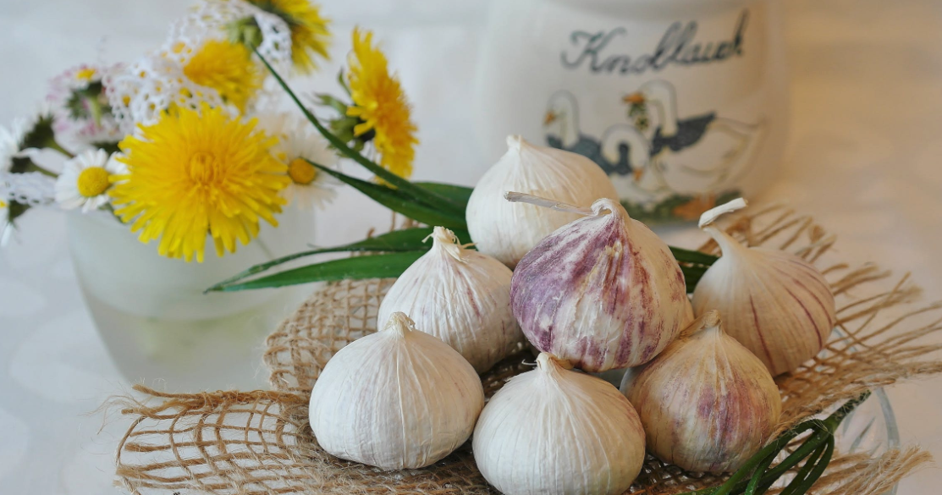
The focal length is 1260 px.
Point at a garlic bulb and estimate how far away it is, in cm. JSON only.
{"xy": [600, 291], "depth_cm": 26.7}
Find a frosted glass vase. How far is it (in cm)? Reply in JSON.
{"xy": [178, 304], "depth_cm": 36.5}
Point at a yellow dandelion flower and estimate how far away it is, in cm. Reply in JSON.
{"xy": [199, 183], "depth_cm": 31.2}
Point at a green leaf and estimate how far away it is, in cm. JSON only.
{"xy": [359, 245], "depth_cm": 33.5}
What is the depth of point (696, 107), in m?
0.40
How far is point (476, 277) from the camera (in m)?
0.29
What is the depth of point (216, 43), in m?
0.35
